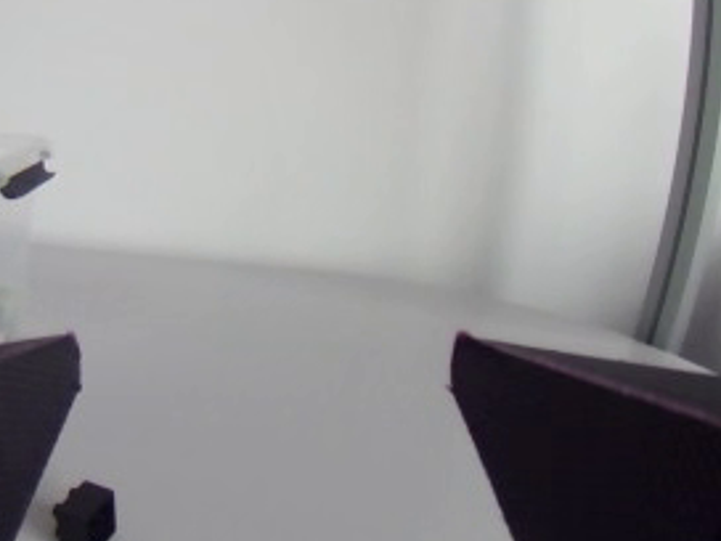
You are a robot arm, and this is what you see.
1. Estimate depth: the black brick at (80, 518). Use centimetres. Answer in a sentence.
From the lens, the black brick at (80, 518) is about 25.5 centimetres away.
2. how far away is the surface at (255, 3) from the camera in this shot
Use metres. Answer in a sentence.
From the viewpoint of this photo, the surface at (255, 3) is 0.704 metres away.
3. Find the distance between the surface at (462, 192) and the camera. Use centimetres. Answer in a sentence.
The z-distance from the camera to the surface at (462, 192) is 83.9 centimetres.
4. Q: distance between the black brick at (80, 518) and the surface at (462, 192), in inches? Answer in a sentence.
As the crow flies, the black brick at (80, 518) to the surface at (462, 192) is 27.0 inches.
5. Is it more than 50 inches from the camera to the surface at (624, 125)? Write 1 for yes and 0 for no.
0
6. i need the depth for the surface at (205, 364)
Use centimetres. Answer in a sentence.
The surface at (205, 364) lies at roughly 47.5 centimetres from the camera.
